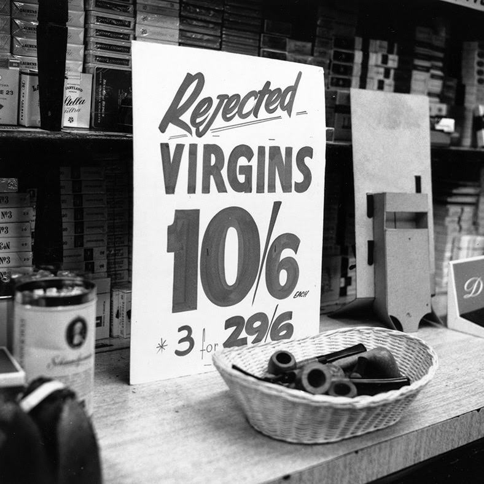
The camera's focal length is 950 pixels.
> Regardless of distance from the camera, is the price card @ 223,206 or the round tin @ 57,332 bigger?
the price card
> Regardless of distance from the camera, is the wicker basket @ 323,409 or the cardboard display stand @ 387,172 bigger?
the cardboard display stand
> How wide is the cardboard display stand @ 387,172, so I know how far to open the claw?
approximately 12.8 centimeters
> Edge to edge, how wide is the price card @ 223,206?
approximately 25.9 centimeters
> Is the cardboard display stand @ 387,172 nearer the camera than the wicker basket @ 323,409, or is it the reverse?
the wicker basket
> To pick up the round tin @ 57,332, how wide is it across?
approximately 9.3 centimeters
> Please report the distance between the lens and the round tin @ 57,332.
approximately 103.4 centimeters
